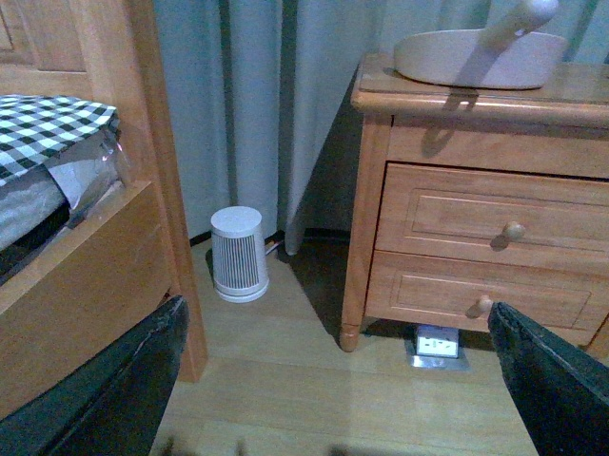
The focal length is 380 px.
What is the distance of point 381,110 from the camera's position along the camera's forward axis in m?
0.482

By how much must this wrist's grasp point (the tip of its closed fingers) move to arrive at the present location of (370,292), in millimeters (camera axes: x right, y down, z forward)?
(105, 80, 553)

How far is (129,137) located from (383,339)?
0.606 m

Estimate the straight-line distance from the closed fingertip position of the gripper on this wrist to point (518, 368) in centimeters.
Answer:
4.4

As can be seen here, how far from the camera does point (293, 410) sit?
2.185 ft

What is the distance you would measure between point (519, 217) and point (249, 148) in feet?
1.835

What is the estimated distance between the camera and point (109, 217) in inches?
15.23

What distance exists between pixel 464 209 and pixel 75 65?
528 millimetres

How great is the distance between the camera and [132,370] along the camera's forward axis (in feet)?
0.243

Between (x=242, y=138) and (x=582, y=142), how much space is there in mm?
625

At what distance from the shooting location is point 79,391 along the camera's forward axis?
2.65 inches

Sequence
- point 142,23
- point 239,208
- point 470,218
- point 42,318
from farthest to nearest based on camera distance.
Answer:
point 239,208
point 470,218
point 142,23
point 42,318

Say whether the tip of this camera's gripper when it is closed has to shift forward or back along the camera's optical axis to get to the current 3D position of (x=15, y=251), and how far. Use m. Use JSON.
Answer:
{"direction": "forward", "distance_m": 0.230}

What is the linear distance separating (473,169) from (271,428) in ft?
1.707

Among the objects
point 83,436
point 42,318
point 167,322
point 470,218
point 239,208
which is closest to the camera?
point 83,436

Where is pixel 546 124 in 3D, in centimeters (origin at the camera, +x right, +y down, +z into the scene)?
(30.0, -13.4, 46.5)

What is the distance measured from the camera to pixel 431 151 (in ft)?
1.655

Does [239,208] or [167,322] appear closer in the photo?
[167,322]

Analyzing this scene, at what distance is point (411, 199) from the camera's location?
0.543m

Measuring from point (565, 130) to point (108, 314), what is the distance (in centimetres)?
57.3

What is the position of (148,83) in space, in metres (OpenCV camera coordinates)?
(-0.176, -0.171, 0.428)

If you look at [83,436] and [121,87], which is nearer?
[83,436]

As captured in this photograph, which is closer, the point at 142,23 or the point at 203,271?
the point at 142,23

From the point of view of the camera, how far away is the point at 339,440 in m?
0.622

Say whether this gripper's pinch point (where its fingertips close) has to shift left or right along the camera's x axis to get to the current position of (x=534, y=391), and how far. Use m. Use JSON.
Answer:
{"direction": "right", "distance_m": 0.041}

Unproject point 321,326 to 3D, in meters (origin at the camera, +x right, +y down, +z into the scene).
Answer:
(0.037, 0.202, 0.823)

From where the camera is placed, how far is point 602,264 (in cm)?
54.7
